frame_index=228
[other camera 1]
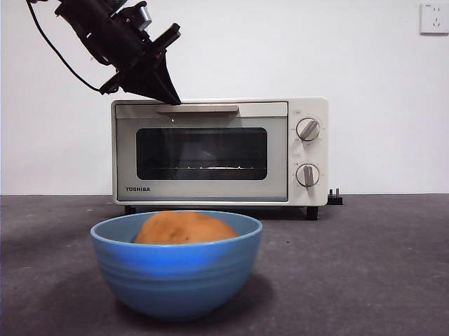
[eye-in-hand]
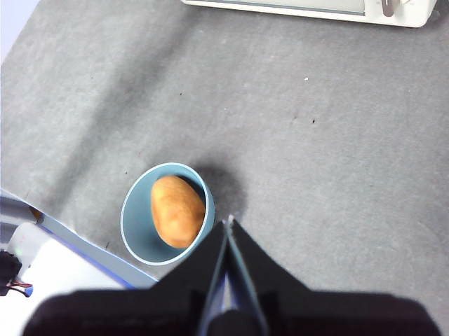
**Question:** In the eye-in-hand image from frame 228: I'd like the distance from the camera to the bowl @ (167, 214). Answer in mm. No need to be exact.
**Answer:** 359 mm.

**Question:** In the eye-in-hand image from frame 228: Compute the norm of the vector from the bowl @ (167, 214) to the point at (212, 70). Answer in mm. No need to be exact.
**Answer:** 243 mm.

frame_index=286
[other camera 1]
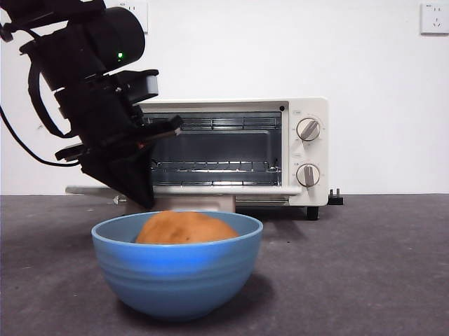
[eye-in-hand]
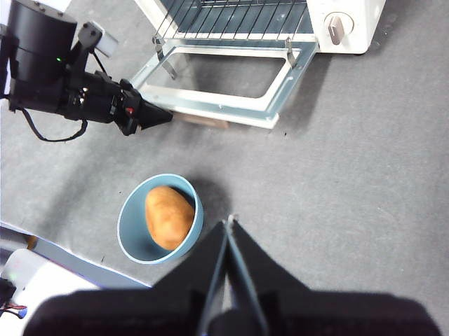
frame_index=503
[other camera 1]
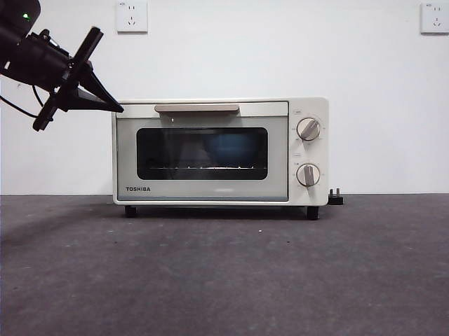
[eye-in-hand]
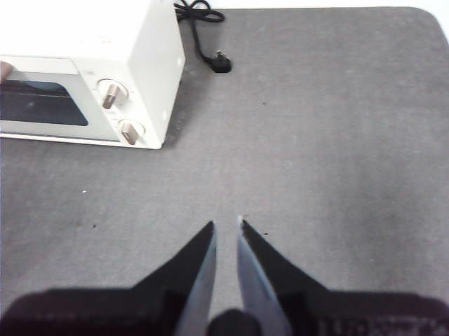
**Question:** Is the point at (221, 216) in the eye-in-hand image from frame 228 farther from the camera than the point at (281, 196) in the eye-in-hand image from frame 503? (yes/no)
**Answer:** No.

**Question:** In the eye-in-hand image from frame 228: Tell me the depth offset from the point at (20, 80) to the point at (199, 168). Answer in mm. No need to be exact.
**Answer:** -270 mm.

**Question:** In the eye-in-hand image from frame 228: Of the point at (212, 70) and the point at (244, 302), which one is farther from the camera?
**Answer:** The point at (212, 70).

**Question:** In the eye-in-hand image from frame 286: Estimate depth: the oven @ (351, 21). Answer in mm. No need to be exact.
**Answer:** 387 mm.

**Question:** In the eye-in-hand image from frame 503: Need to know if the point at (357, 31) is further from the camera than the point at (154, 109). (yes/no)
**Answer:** Yes.

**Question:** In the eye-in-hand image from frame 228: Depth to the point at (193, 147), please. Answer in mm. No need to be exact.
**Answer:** 454 mm.

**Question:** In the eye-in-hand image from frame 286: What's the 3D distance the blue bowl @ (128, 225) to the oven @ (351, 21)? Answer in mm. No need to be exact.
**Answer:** 389 mm.

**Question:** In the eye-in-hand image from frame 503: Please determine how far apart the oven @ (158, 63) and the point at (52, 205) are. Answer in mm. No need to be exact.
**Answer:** 267 mm.

